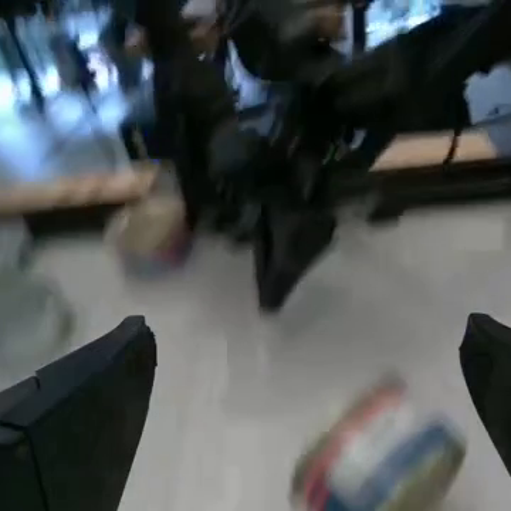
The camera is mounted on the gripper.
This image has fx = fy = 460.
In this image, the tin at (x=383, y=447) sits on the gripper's right.
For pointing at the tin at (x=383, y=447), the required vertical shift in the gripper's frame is down.
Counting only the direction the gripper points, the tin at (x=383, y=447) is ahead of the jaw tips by 6.6 cm.
